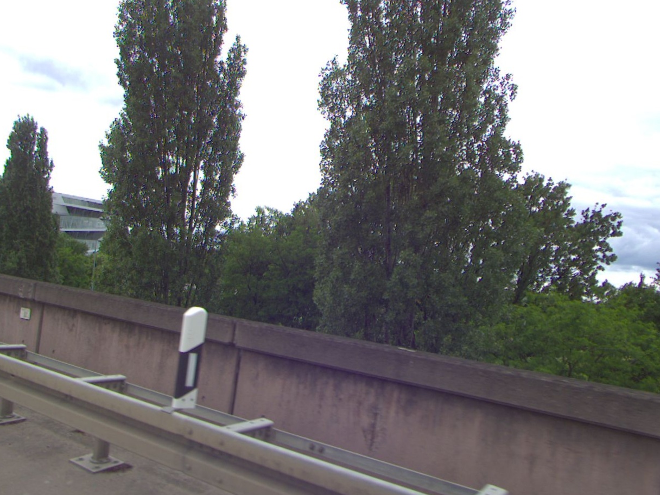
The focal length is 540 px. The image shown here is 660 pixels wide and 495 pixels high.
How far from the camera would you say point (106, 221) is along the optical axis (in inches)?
827

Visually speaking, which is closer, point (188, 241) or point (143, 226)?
point (143, 226)

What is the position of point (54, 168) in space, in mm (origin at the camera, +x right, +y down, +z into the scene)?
(-28327, -7755, 55060)

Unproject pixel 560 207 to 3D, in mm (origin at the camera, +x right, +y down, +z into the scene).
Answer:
(10594, -1759, 25132)

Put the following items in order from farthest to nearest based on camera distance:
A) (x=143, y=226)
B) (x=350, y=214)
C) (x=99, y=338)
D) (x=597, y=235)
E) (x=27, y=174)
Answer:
(x=27, y=174) → (x=597, y=235) → (x=143, y=226) → (x=350, y=214) → (x=99, y=338)

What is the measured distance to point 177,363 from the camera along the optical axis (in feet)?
15.7

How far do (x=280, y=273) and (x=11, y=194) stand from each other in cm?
3876

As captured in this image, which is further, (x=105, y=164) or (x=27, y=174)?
(x=27, y=174)

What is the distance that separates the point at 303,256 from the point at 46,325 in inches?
725

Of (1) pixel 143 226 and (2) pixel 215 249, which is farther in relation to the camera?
(2) pixel 215 249

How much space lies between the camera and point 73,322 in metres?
5.68

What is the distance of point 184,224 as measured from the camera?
20709mm

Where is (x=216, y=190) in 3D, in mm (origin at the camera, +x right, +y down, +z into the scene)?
(-4804, -2291, 22643)

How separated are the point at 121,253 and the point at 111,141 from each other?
15.8 ft

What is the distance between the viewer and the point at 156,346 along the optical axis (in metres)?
4.92

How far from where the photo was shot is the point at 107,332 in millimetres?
5337

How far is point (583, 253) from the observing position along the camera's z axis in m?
24.8

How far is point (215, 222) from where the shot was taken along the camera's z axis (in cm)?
2247

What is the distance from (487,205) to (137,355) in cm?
1100

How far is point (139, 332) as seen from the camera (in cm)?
507

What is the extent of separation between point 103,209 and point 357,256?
11.6 metres

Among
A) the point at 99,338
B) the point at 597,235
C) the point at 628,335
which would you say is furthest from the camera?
the point at 597,235

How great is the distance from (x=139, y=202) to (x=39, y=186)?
128 ft
